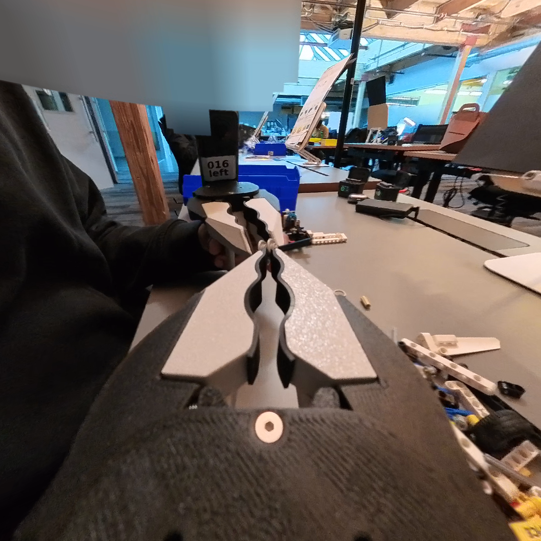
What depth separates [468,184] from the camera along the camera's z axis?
409.1 centimetres

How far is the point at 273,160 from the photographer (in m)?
1.53

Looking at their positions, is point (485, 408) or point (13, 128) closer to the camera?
point (485, 408)

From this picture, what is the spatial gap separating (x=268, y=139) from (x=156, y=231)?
7.845ft

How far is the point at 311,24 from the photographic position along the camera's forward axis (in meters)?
4.78

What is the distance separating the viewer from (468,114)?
1.70m

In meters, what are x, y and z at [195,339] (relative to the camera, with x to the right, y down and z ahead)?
(-0.024, 0.023, 0.075)

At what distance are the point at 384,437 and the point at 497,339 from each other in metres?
0.28

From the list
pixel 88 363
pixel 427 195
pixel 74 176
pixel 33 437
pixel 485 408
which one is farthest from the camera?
pixel 427 195

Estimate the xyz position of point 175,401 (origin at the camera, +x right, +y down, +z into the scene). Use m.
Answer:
(-0.024, 0.034, 0.058)

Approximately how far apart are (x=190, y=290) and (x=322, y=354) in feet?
0.92

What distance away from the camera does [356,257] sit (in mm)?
403

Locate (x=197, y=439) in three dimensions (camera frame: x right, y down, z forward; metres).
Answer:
(-0.015, 0.036, 0.048)

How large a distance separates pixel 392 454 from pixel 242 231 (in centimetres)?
15.6

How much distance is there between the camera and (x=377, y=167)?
137.14 inches

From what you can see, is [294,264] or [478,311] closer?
[294,264]

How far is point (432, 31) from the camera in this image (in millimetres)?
4895

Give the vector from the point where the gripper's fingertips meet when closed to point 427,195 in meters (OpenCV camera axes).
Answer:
(1.578, -0.742, 2.135)

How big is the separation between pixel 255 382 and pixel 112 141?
559.0 cm

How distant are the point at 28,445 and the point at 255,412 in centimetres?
20.1

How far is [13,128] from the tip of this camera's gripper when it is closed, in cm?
27.0

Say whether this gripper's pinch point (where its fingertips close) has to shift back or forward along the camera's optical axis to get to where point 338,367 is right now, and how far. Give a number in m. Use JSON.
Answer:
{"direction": "back", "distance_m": 0.086}

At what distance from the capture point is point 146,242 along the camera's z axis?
30.8 cm

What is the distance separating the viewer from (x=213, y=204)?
22.9 cm

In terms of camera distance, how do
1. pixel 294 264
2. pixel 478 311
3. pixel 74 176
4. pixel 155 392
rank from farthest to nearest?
pixel 74 176, pixel 478 311, pixel 294 264, pixel 155 392

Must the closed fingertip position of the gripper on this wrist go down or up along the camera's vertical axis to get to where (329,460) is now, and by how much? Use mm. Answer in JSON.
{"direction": "down", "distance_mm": 52}

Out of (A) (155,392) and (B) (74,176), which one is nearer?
(A) (155,392)
